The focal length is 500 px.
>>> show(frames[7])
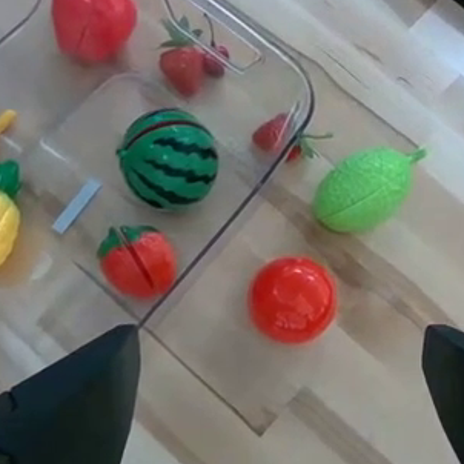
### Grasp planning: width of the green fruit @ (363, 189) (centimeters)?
4.6 centimeters

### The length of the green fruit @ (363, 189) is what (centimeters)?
6.8 centimeters

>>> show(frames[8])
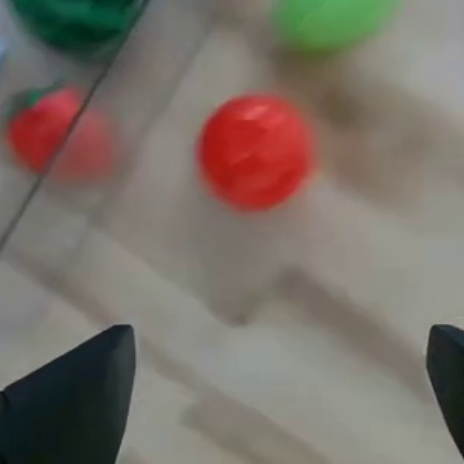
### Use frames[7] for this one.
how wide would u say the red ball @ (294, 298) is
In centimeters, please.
5.4 centimeters

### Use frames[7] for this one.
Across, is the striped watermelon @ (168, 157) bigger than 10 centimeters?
no

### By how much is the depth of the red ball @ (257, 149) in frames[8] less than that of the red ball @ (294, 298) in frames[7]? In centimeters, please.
7.8 centimeters

